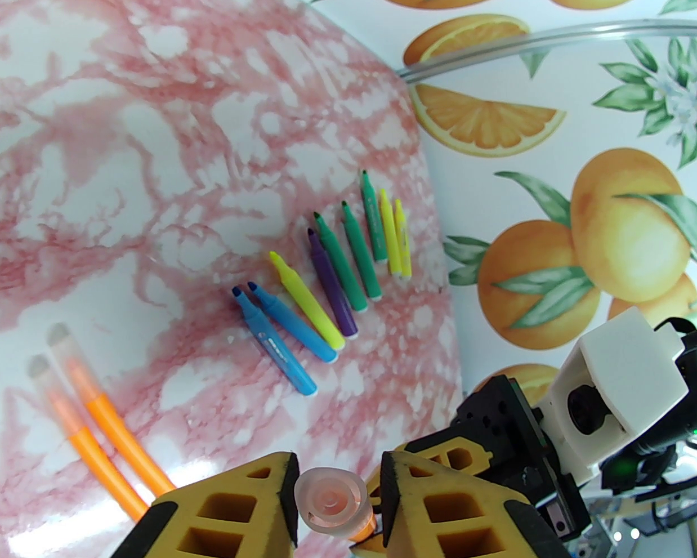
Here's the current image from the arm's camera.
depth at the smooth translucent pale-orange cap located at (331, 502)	9 centimetres.
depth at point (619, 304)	62 centimetres.
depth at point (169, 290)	23 centimetres.
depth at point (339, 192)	43 centimetres.
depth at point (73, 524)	13 centimetres.
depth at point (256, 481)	7 centimetres.
